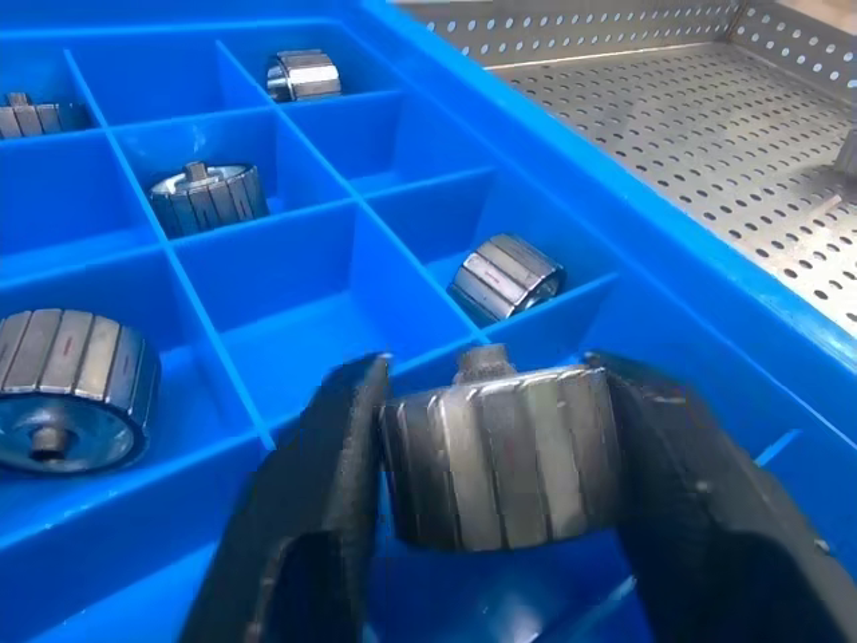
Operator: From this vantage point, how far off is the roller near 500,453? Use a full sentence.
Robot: The camera is separated from the roller near 500,453 by 7.7 cm.
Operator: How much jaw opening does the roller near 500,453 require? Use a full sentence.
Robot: From the image, the width of the roller near 500,453 is estimated at 3.7 cm.
